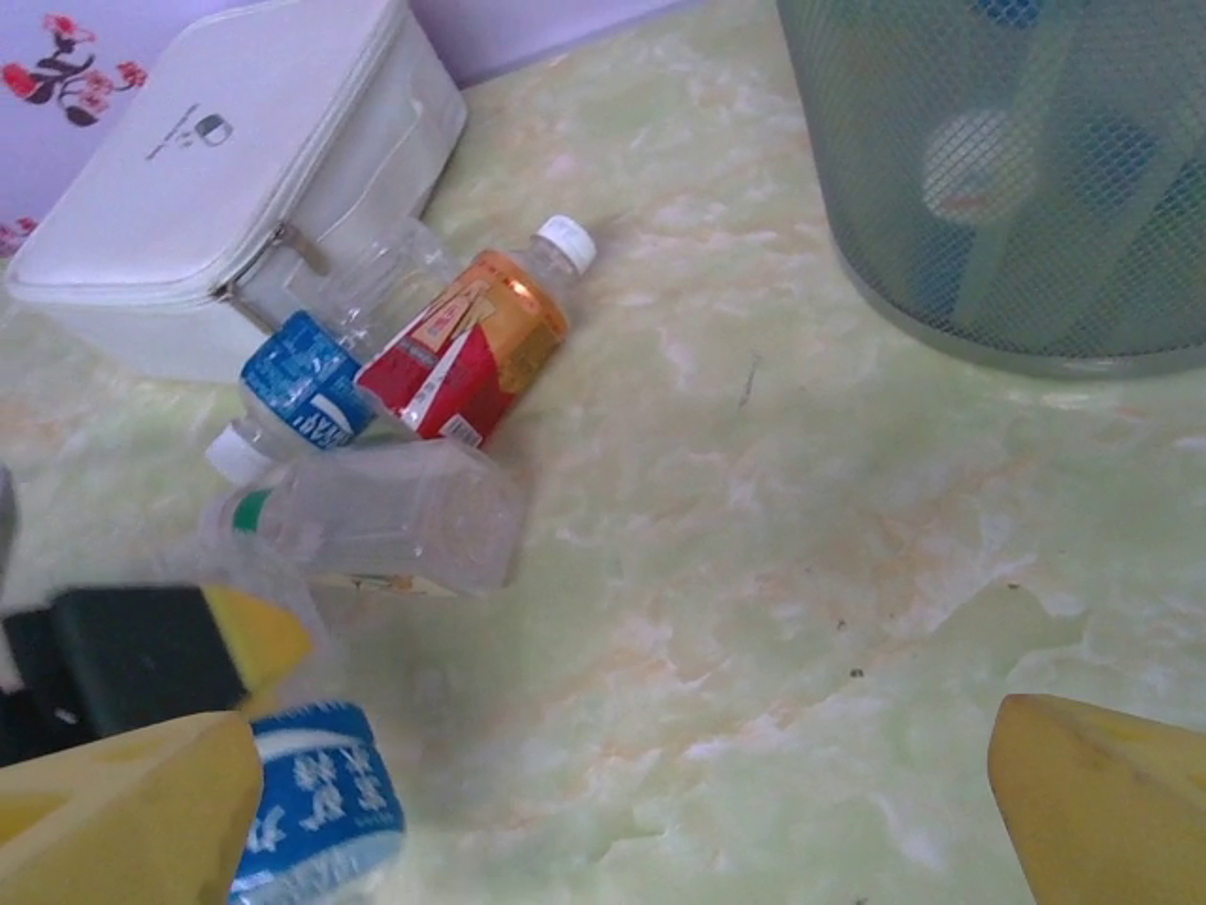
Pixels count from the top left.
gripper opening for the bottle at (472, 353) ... 5.7 centimeters
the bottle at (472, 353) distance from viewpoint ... 33.0 centimeters
